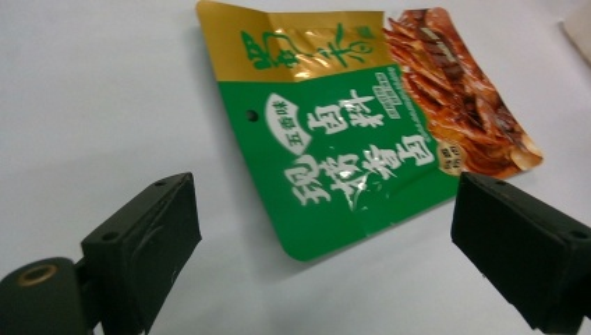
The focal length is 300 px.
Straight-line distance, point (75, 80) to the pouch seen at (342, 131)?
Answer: 5.6 in
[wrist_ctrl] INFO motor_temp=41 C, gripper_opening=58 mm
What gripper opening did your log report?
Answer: 58 mm
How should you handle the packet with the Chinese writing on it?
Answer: Grip it gently by an edge so that you don't puncture or burst it.
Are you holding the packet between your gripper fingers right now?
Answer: No, it's lying on the surface.
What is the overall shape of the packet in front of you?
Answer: Rectangular
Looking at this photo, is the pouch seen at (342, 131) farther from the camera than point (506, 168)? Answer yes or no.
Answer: No
